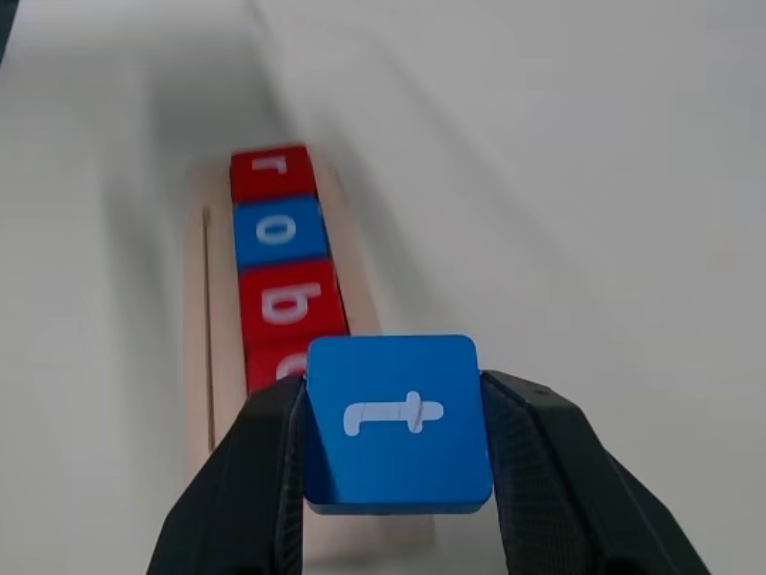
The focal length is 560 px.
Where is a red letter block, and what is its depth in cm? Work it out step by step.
Position in the image: (289, 300)
Edge pixels: (241, 310), (339, 294)
Span in pixels = √((339 − 241)² + (310 − 294)²) = 99 px
True span ≈ 3.1 cm
Depth = focal length × true span / span in pixels = 560 × 3.1 / 99 = 17.5 cm
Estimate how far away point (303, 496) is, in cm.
9.1
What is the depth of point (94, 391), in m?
0.172
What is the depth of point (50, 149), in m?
0.250
